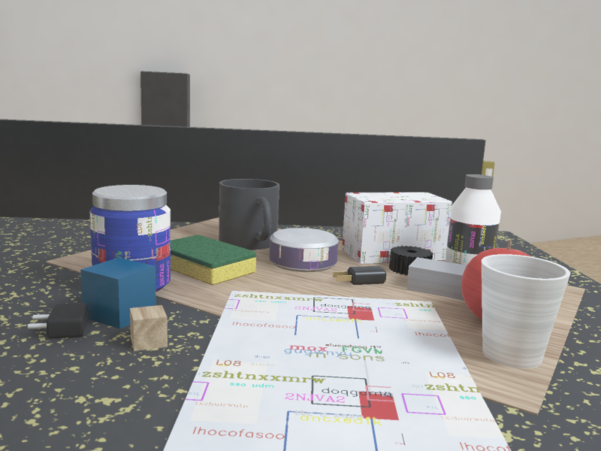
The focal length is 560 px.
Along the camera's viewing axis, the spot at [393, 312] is 55.7cm out.
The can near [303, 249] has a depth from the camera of 65.7cm.
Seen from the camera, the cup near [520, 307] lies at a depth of 43.6cm.
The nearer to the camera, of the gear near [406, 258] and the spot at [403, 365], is the spot at [403, 365].
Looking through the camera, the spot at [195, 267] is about 62.0cm away.
